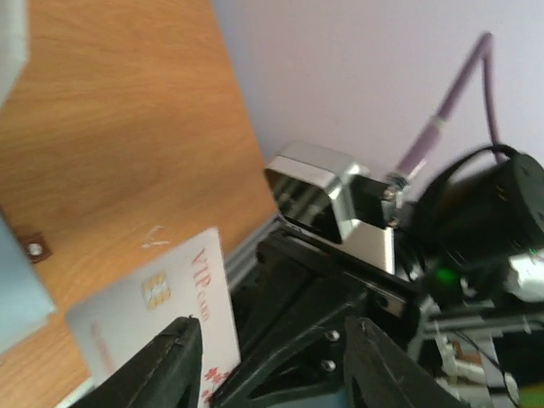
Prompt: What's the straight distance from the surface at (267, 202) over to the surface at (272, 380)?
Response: 0.546 m.

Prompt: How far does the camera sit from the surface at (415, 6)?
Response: 0.632 m.

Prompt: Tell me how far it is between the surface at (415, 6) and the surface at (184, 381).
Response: 0.708 m.

